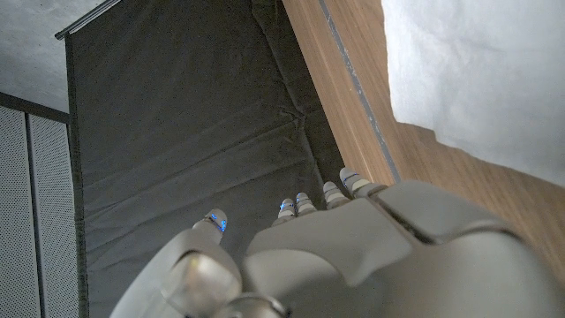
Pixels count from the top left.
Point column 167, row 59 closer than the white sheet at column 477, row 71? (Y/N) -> N
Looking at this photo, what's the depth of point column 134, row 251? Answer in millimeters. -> 594mm
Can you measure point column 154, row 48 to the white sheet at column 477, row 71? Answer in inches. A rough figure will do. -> 34in
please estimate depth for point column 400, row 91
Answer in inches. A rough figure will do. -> 7in
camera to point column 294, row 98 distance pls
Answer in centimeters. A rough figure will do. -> 56cm
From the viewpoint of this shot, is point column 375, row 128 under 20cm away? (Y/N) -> N
